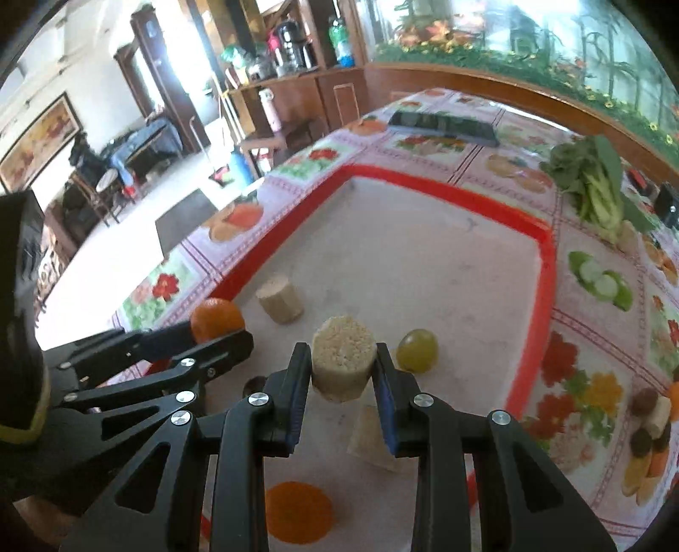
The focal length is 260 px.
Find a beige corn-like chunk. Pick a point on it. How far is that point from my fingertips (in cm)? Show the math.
Where the fingertips would meet: at (340, 354), depth ≈ 12.9 cm
Beige corn-like chunk: at (276, 296), depth ≈ 16.5 cm
Ahead = object depth - fingertip depth = 16.5 - 12.9 = 3.6 cm
Right of the fingertips ≈ -4.1 cm
Down from the fingertips ≈ -2.8 cm
Straight-line distance = √(ahead² + right² + down²) = √(3.6² + (-4.1)² + (-2.8)²) = 6.1 cm
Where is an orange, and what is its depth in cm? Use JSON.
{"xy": [215, 317], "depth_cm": 14.0}
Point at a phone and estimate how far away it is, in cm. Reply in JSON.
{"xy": [467, 129], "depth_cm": 29.4}
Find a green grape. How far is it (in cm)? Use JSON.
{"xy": [418, 349], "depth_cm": 13.3}
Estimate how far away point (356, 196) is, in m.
0.245
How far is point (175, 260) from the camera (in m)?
0.240
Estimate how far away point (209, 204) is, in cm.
85.9
